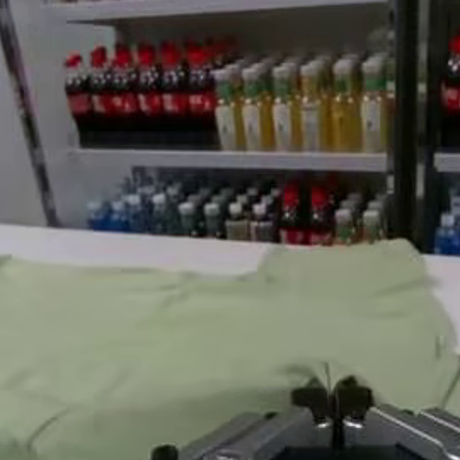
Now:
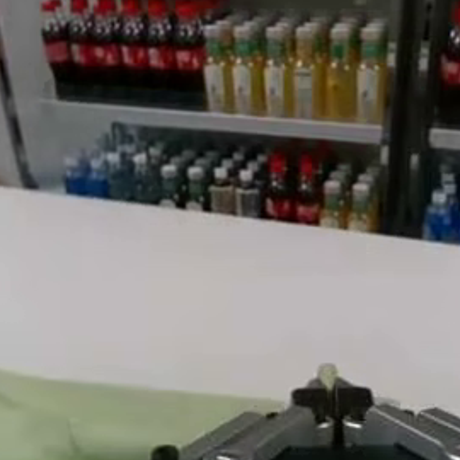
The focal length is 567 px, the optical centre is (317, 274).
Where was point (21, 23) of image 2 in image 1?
[46, 79]
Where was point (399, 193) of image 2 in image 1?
[410, 219]
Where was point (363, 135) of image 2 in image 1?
[370, 164]
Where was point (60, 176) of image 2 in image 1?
[85, 219]
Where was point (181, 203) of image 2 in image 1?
[199, 239]
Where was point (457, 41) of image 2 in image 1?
[455, 69]
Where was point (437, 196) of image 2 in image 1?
[445, 219]
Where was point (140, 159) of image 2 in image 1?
[159, 199]
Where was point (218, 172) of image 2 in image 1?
[234, 208]
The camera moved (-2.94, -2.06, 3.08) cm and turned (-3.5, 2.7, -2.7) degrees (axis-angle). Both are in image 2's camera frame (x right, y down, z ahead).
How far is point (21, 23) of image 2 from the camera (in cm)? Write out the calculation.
Same point in image 1: (46, 79)
Lens distortion: small
Without the rotation = (46, 79) rotated by (3.5, -2.7, 2.7) degrees = (16, 20)
Shift in x = 16 - 21 = -5 px, too small to triangulate
Depth ~ 206.8 cm
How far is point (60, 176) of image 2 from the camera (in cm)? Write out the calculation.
Same point in image 1: (85, 219)
Lens distortion: small
Without the rotation = (85, 219) rotated by (3.5, -2.7, 2.7) degrees = (55, 170)
Shift in y = 170 - 176 = -6 px, too small to triangulate
Depth ~ 160.4 cm
